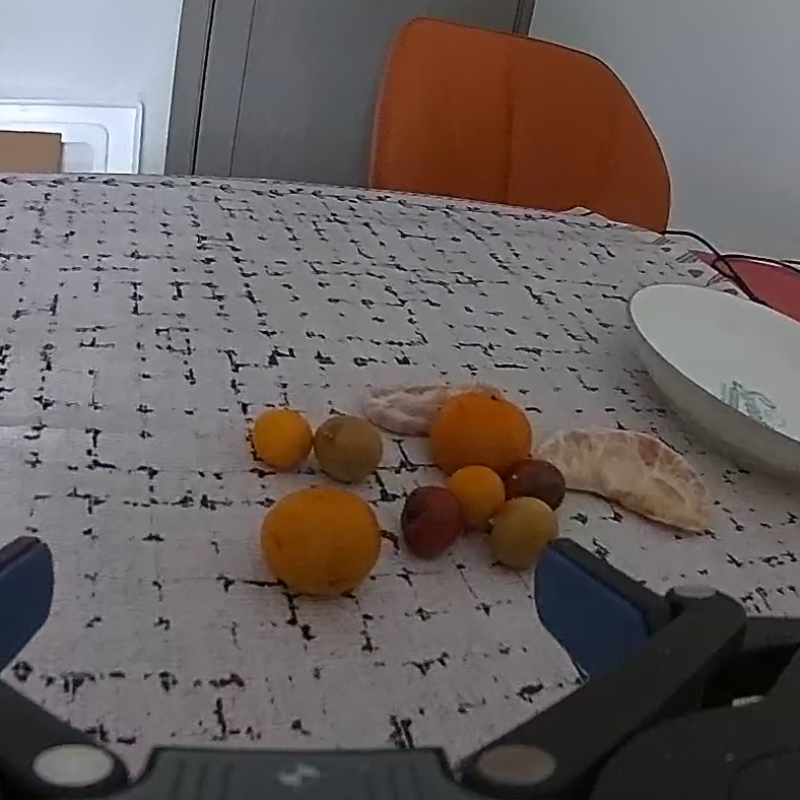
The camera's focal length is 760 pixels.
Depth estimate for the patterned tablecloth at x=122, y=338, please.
About 0.361m.
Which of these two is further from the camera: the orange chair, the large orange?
The orange chair.
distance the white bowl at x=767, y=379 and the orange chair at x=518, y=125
About 0.607m.
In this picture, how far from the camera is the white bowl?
About 0.435m.
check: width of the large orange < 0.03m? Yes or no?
No.
